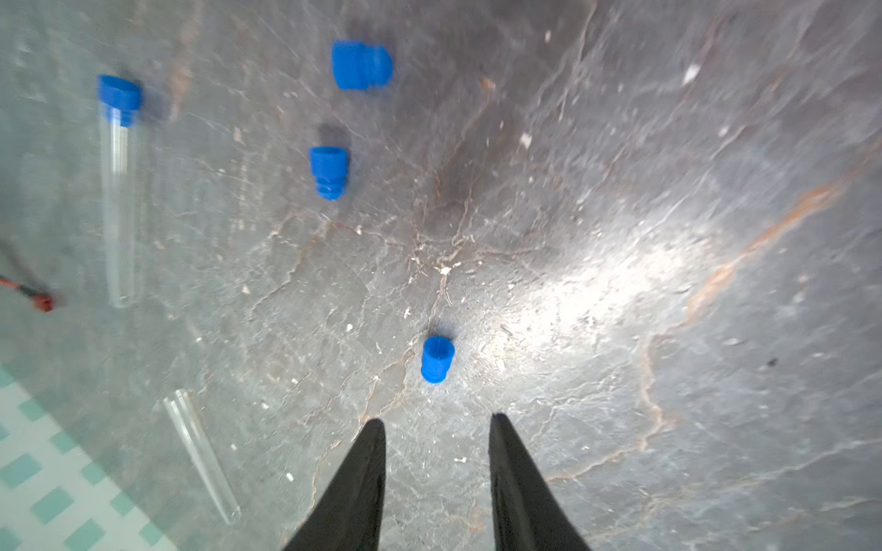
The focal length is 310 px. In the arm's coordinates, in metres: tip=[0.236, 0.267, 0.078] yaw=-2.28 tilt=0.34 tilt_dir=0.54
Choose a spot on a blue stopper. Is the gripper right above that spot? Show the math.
Blue stopper: at (437, 358)
Where the gripper would land: (480, 327)
Error right in the image: about -0.019 m
Error up in the image: about -0.015 m
Image right, in the arm's axes = (cos(yaw), sin(yaw)) = (cos(-2.28), sin(-2.28)) = (-0.651, -0.759)
Image up, in the arm's axes = (-sin(yaw), cos(yaw)) = (0.759, -0.651)
Move = error right * image right + error up * image up = -0.019 * (-0.651, -0.759) + (-0.015) * (0.759, -0.651) = (0.001, 0.024) m
New position = tip + move = (0.236, 0.267) + (0.001, 0.024) = (0.237, 0.291) m
Length of the move = sqrt(0.001^2 + 0.024^2) = 0.024 m
Lined up (within 0.02 m)? 0.024 >= 0.02, so no
